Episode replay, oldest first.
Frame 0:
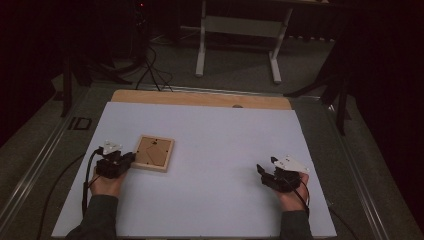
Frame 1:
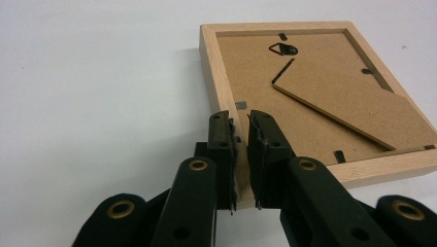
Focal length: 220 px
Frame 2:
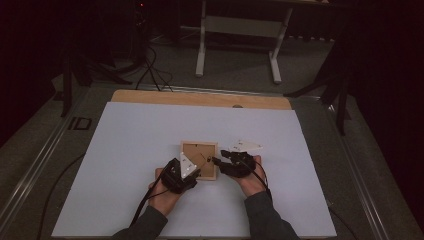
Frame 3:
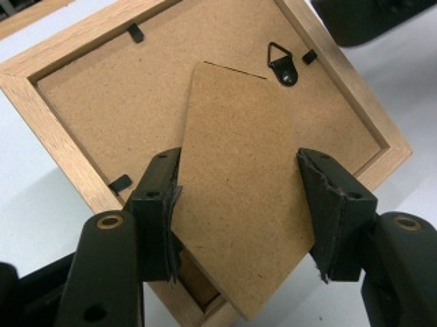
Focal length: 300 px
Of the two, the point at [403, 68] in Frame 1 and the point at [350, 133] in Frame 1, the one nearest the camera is the point at [350, 133] in Frame 1.
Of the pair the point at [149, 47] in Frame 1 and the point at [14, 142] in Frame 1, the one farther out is the point at [149, 47] in Frame 1.
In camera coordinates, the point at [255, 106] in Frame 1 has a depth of 0.117 m.
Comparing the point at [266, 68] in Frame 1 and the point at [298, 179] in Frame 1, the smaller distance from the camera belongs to the point at [298, 179] in Frame 1.
